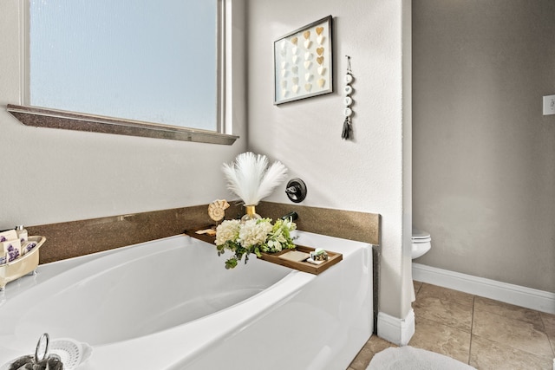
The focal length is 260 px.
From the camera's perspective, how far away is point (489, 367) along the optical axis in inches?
46.6

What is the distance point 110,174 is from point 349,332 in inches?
55.1

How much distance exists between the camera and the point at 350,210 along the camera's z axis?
150 cm

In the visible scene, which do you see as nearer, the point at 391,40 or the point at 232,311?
the point at 232,311

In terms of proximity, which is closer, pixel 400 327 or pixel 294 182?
pixel 400 327

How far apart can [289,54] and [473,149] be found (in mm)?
1567

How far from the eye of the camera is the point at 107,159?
131 centimetres

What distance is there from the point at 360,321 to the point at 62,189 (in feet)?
5.10

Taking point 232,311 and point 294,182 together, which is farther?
point 294,182

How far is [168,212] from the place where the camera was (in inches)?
61.1

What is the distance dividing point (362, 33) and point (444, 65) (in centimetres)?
110

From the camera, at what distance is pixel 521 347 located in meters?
1.33

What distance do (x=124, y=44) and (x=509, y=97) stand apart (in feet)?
8.27

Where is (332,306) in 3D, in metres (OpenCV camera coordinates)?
(0.22, 0.49, 1.04)

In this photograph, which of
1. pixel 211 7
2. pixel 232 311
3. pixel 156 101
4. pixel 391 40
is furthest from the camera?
pixel 211 7

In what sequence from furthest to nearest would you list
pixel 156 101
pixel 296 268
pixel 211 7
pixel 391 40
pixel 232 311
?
pixel 211 7 → pixel 156 101 → pixel 391 40 → pixel 296 268 → pixel 232 311

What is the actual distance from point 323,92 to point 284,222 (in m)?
0.83

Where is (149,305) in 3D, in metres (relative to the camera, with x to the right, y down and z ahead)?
(-0.62, 0.58, 1.25)

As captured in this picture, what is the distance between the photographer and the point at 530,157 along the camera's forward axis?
1734 mm

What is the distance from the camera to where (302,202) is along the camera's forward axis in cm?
173

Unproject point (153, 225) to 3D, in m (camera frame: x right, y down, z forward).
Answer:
(-0.72, 0.23, 1.48)

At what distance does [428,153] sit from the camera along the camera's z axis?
218 cm

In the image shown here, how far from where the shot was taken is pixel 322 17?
161 cm
